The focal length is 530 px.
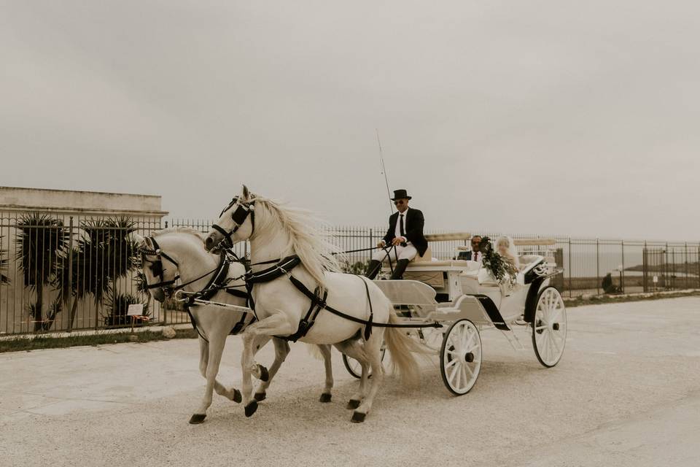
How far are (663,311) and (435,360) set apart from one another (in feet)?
38.8

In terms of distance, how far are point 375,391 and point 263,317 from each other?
55.3 inches

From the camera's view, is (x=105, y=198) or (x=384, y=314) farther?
(x=105, y=198)

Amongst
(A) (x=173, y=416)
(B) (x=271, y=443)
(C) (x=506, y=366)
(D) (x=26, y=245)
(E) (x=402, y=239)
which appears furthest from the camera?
(D) (x=26, y=245)

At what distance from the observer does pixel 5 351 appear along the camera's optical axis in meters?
9.30

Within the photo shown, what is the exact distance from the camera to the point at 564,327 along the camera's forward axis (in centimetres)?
796

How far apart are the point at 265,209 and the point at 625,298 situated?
808 inches

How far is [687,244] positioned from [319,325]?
31096 millimetres

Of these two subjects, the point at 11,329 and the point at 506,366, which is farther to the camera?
the point at 11,329

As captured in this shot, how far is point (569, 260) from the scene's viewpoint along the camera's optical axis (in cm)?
2167

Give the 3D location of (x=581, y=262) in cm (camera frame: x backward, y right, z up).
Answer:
(-2386, 1041, -130)

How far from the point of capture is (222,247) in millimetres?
4609

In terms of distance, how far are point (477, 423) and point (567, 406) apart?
3.97 feet

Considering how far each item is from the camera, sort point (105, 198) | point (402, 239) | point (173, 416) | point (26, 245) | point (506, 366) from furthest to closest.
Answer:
point (105, 198) → point (26, 245) → point (506, 366) → point (402, 239) → point (173, 416)

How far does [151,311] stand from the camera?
46.2 feet

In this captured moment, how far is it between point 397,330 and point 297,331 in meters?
1.45

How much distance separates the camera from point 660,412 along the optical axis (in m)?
5.20

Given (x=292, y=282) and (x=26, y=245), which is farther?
(x=26, y=245)

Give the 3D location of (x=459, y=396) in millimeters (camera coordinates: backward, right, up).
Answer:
(-5918, 1216, -1818)

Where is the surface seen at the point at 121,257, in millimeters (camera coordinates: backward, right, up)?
(-13102, -5645, -603)

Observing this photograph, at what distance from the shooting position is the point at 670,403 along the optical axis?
557 cm

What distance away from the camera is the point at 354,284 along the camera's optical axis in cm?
541

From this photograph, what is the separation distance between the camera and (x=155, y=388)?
641 centimetres
